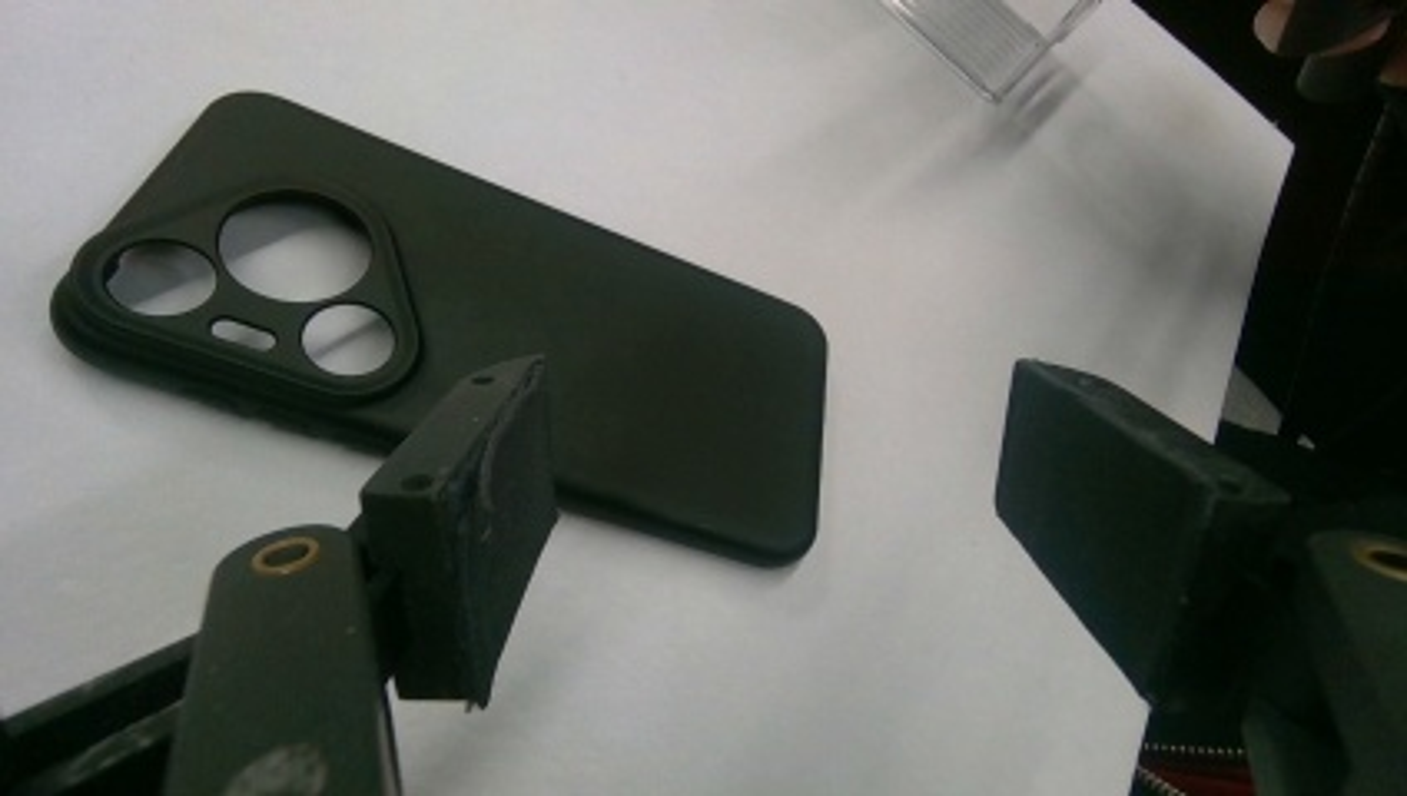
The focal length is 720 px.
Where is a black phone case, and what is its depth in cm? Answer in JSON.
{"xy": [685, 359], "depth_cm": 18.2}
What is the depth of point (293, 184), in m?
0.160
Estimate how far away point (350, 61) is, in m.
0.197
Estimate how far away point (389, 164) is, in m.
0.175
